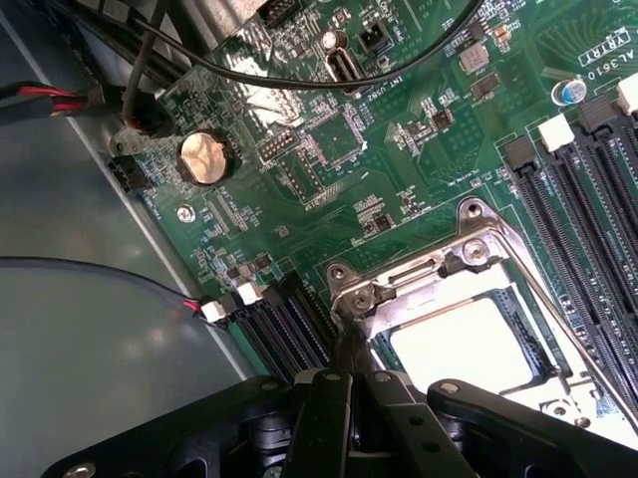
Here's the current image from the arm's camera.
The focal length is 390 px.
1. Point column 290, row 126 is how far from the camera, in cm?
14.7 cm
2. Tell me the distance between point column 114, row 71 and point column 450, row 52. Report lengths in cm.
14.6 cm
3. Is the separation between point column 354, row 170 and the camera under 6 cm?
nope
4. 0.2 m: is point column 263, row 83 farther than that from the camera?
nope
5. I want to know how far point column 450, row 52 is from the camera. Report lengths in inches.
4.9 in
